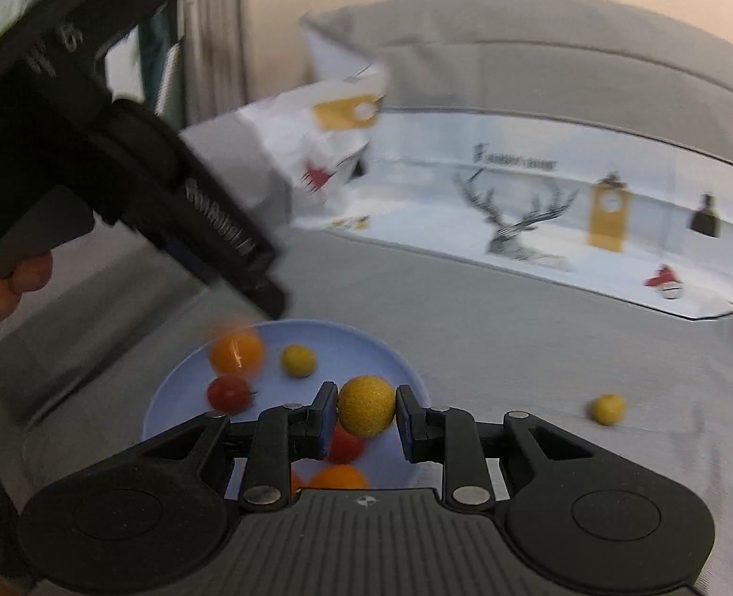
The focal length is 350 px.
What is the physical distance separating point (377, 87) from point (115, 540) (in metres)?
0.595

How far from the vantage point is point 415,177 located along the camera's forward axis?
0.558 metres

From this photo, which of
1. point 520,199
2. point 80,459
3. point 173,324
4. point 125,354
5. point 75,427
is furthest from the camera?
point 520,199

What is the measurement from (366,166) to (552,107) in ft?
1.072

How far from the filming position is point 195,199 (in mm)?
91

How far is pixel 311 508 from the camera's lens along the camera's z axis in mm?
53

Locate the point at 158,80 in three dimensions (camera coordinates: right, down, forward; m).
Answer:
(-0.551, -0.583, 0.694)

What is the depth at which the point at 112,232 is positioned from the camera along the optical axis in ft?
0.873

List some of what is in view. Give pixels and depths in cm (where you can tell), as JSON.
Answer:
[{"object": "plate", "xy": [399, 365], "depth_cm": 25.5}, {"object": "yellow ball-shaped fruit", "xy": [367, 411]}]

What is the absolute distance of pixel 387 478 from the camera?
0.619 ft

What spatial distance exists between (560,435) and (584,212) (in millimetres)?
483

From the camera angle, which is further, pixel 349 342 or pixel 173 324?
pixel 173 324

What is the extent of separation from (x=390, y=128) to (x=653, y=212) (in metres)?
0.434

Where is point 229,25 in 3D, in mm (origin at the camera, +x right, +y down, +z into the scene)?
(-382, -760, 717)

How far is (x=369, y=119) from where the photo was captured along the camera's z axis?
532mm

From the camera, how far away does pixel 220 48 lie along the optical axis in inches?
28.63

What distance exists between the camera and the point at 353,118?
526mm

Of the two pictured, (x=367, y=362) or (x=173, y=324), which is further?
(x=173, y=324)
